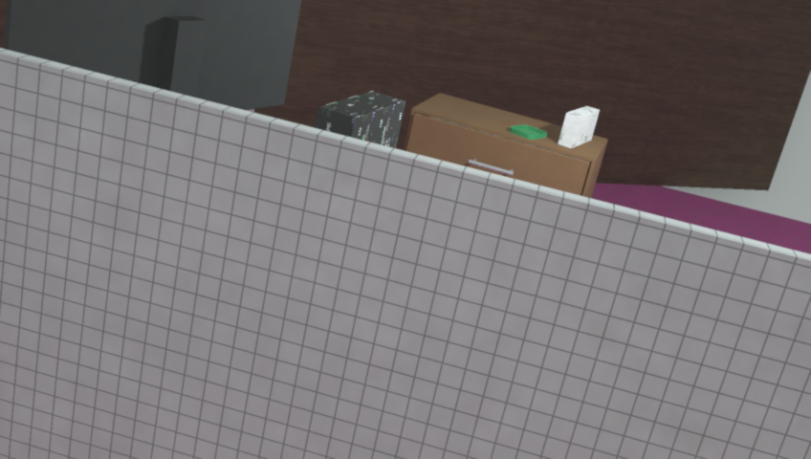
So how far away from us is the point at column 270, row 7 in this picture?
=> about 1.55 m
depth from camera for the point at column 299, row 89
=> about 4.63 m
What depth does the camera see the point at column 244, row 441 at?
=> about 1.07 m
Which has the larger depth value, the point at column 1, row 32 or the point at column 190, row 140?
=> the point at column 1, row 32
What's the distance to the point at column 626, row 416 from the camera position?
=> about 0.97 m
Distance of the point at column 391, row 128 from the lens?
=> about 1.48 m
